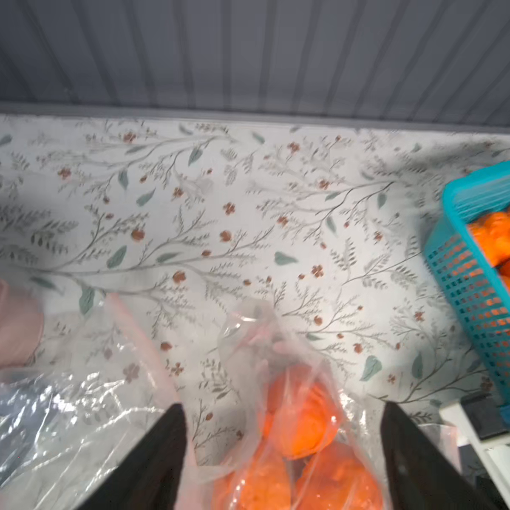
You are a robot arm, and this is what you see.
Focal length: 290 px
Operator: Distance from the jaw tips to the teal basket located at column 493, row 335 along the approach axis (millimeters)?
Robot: About 188 mm.
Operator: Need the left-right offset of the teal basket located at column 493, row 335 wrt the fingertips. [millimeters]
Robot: From here, 239 mm to the right.
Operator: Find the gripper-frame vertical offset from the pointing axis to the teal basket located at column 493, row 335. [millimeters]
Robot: Shift 135 mm down.
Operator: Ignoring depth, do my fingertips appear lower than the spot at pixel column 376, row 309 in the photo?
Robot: Yes.
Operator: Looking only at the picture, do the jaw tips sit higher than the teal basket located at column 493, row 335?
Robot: No.
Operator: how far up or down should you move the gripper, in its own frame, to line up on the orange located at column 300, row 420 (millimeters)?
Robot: Go 150 mm down.
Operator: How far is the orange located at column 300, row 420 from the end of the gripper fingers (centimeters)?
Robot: Around 18.2 cm, I'd say.
